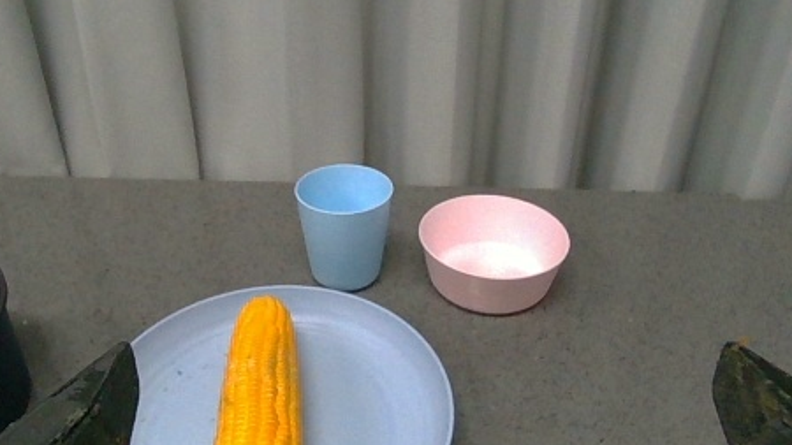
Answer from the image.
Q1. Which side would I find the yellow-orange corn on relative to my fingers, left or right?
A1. left

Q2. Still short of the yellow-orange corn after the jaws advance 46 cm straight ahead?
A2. no

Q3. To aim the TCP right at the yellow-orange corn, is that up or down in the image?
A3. down

